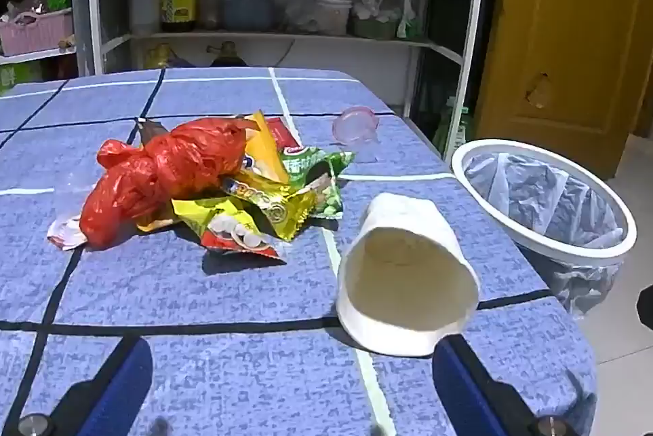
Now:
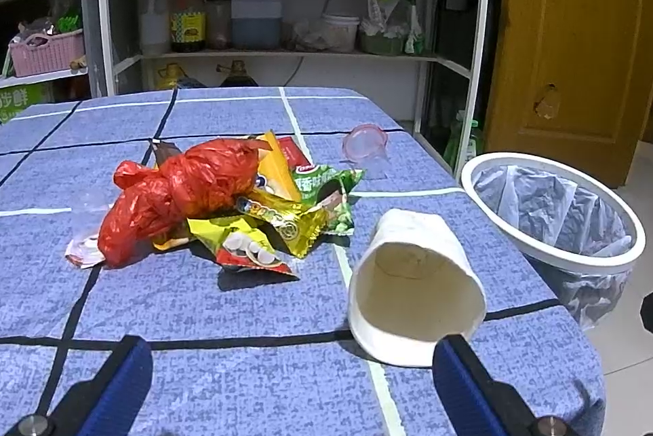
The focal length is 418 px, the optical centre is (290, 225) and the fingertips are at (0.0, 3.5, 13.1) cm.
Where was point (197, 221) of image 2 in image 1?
[182, 202]
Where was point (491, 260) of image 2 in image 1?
[482, 248]
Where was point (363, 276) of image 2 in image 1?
[353, 261]
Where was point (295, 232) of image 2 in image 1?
[283, 215]
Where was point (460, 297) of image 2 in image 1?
[452, 286]
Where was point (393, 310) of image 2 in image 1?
[383, 297]
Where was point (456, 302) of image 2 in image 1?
[447, 291]
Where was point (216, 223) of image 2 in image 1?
[202, 205]
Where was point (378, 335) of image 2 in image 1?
[366, 322]
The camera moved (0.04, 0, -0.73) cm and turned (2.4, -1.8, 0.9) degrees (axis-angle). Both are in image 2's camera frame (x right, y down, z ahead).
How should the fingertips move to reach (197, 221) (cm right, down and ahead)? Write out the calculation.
In image 1: (182, 202)
Lens distortion: small
With the camera's turn undone = (182, 202) rotated by (-2.4, 1.8, -0.9) degrees = (196, 221)
Parallax in x = 196 − 197 = -1 px, too small to triangulate
Depth ≈ 27.0 cm
Right of the camera = (x − centre x) × depth / focal length = (197 − 290) × 27.0 / 418 = -6.0 cm
Down from the camera = (y − centre y) × depth / focal length = (221 − 225) × 27.0 / 418 = -0.3 cm
Offset = (right, down, depth) − fingertips = (-6.0, -0.3, 27.0) − (0.0, 3.5, 13.1) = (-6.0, -3.8, 13.9) cm
Would closing now pinch that exact spot? no
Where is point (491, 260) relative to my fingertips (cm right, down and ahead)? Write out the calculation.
In image 1: (482, 248)
Lens distortion: too large to triangulate
Depth ≈ 27.9 cm
Right of the camera ≈ 14.7 cm
Down from the camera ≈ 2.5 cm
Offset = (right, down, depth) − fingertips = (14.7, 2.5, 27.9) − (0.0, 3.5, 13.1) = (14.7, -1.0, 14.8) cm
Would closing now pinch that exact spot? no
